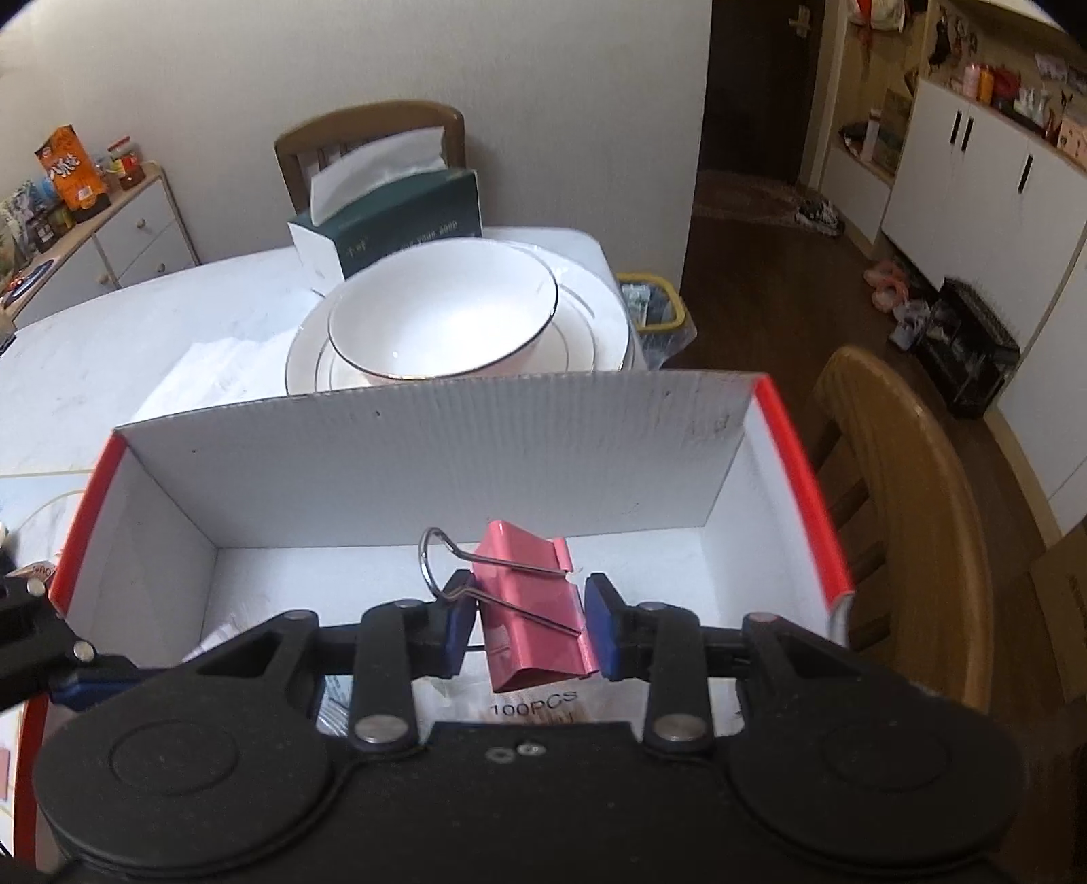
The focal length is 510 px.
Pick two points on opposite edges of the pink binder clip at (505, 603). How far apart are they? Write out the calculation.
Physical size ~ 4.7 cm
Opposite edges: (487, 529), (527, 687)
Size in pixels = sqrt((527 - 487)**2 + (687 - 529)**2) = 163 px
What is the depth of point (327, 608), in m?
0.23
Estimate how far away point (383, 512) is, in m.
0.23
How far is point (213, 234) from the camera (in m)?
1.05
